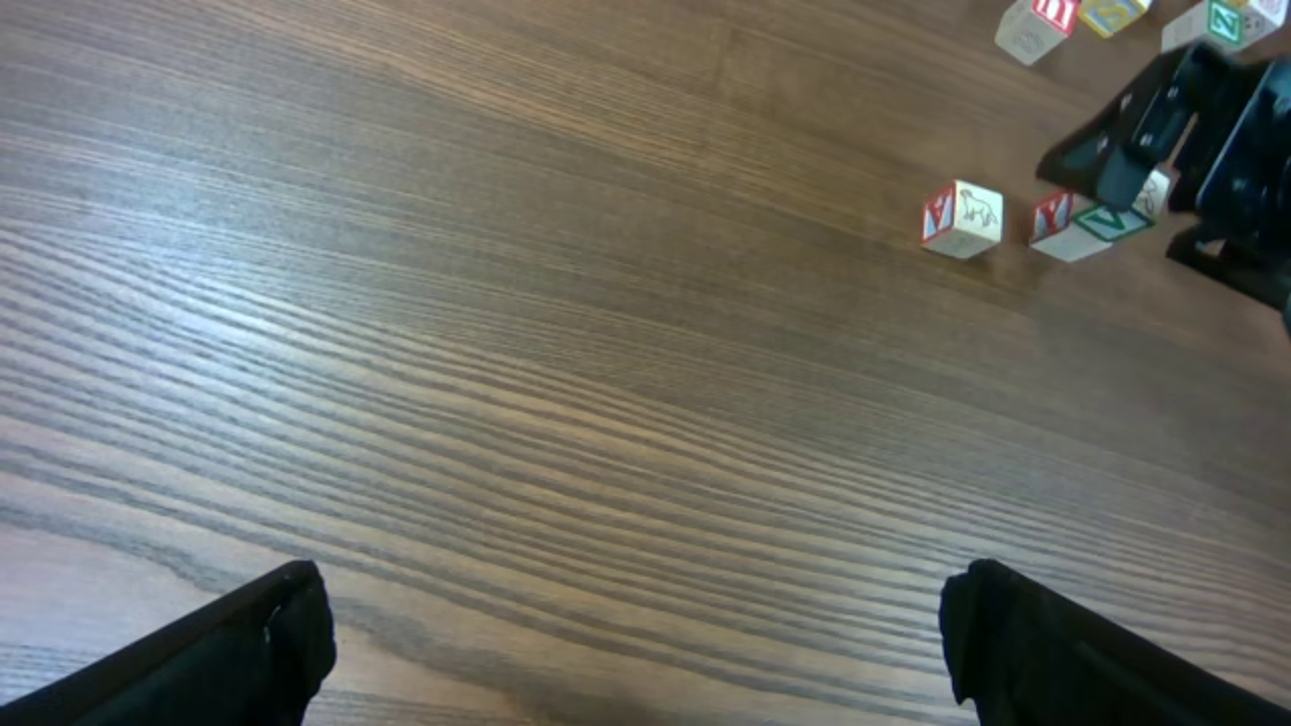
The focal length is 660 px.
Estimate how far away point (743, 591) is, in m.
0.309
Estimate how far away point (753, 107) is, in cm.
36.5
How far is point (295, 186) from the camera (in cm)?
29.6
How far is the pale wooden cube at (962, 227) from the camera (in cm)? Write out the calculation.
Real span ≈ 4.0 cm
Edge pixels: (960, 257), (966, 185)
Span in the image = √((966 − 960)² + (257 − 185)²) = 72 px
Distance = focal length × real span ÷ span in the image = 660 × 4.0 ÷ 72 = 36.7 cm
